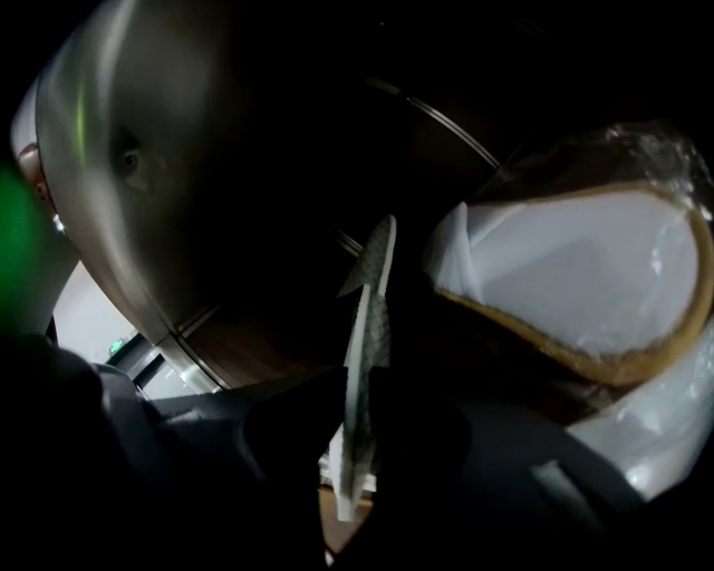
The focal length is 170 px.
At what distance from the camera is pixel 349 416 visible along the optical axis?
0.292 ft

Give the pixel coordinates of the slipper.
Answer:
(580, 274)

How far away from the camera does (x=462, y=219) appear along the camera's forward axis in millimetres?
126

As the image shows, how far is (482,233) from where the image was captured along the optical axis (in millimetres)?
109
